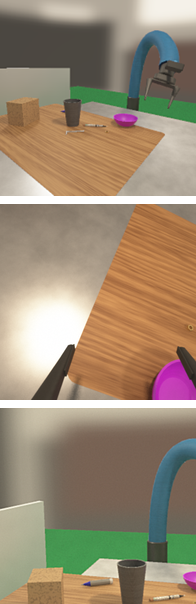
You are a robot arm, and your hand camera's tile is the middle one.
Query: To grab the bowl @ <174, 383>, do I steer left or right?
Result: right
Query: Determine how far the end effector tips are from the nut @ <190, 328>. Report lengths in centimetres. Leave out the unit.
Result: 21.0
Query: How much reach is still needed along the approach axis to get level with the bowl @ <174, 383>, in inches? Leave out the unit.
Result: 2.6
